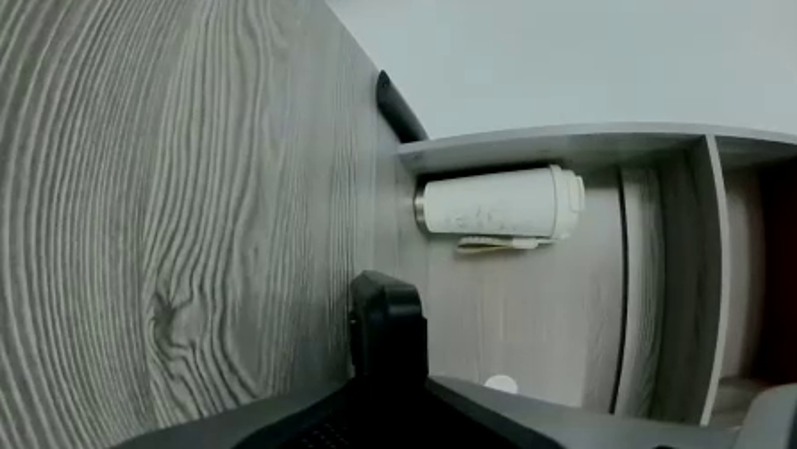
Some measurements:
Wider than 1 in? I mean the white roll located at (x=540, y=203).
yes
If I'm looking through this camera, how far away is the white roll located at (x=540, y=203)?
around 26.7 cm
